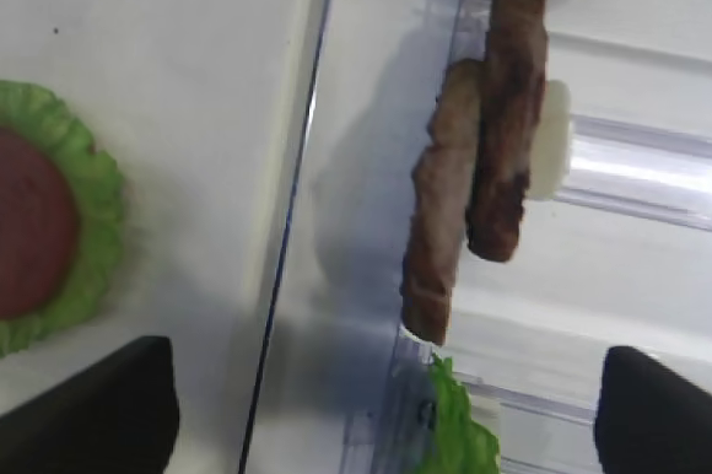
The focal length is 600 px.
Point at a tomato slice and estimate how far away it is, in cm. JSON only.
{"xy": [31, 217], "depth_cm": 24.1}
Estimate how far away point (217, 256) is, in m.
0.26
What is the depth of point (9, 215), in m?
0.24
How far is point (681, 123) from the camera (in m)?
0.24
